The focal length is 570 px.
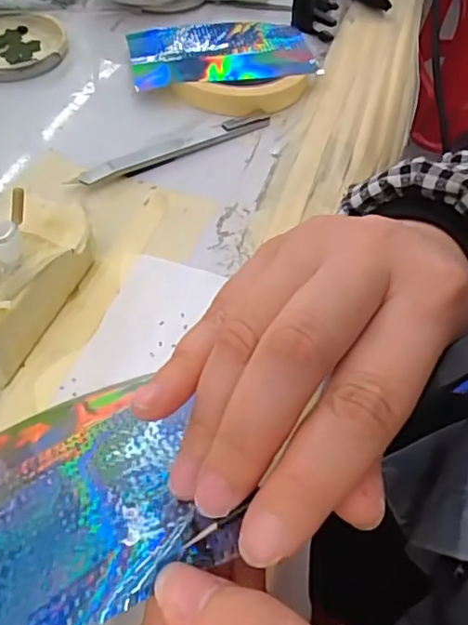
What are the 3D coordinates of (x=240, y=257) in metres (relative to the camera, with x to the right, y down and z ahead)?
(0.004, -0.028, 0.289)

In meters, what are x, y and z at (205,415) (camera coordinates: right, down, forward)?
(-0.008, 0.029, 0.161)

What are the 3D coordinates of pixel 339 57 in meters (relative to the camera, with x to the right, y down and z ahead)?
(0.076, -0.184, 0.401)

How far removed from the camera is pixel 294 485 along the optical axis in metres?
0.137

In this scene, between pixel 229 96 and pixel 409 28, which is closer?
pixel 229 96

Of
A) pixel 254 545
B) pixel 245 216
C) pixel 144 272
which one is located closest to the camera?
pixel 254 545

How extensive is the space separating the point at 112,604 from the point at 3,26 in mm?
418

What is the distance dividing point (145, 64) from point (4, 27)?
128mm

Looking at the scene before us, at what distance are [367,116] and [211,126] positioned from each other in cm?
10.0

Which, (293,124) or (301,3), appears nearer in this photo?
(293,124)

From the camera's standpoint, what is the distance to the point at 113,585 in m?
0.145

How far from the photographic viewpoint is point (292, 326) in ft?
0.450

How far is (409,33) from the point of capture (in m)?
0.435

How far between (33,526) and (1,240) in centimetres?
10.7

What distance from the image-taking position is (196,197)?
31.0cm

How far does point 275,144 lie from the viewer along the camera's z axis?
344 millimetres

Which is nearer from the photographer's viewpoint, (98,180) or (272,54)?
(98,180)

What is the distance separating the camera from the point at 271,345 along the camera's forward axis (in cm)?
13.7

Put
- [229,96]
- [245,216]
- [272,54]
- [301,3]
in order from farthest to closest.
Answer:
[301,3] > [272,54] > [229,96] > [245,216]

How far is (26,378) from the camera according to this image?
0.238 m

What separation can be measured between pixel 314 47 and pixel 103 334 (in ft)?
0.945

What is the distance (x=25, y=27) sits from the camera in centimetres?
41.0
